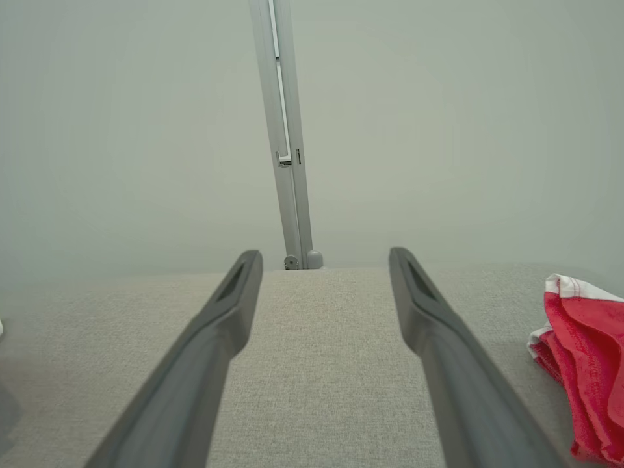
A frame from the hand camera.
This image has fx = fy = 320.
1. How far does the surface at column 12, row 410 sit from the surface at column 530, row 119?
Approx. 92.3cm.
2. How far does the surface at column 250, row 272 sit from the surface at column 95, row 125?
Approx. 83.2cm.
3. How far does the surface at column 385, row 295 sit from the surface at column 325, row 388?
Approx. 16.6cm.
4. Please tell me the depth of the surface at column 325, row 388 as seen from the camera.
Approx. 29.2cm.
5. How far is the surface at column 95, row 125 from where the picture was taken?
Approx. 72.7cm.
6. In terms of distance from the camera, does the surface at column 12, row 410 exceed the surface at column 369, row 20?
No.
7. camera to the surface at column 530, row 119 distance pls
Approx. 65.5cm.
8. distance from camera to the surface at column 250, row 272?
Approx. 9.7cm.
